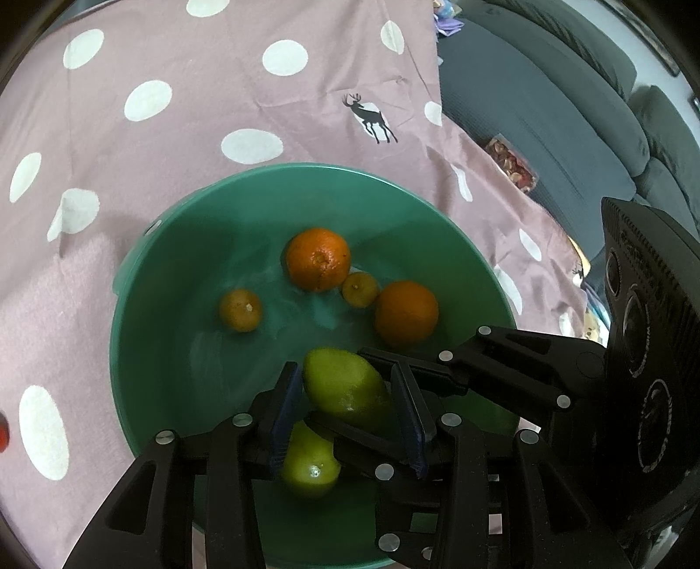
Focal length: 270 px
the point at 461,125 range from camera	0.431m
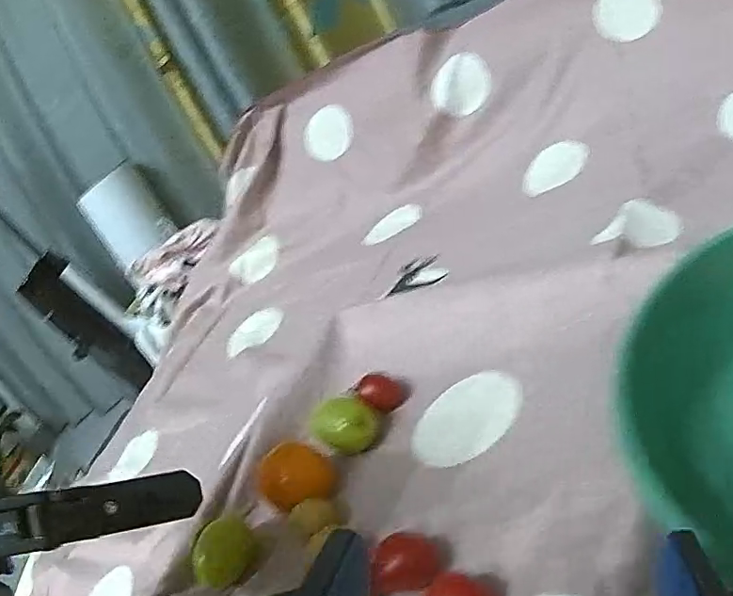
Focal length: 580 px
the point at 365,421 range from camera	0.357m
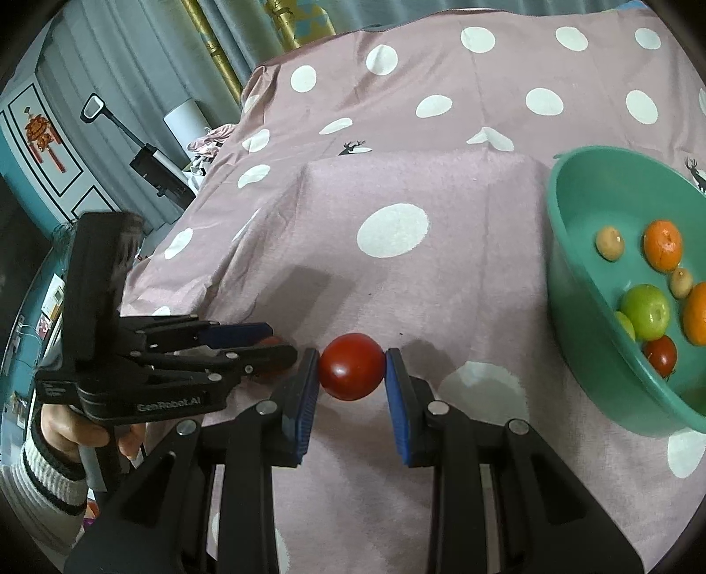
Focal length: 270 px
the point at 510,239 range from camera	0.163m
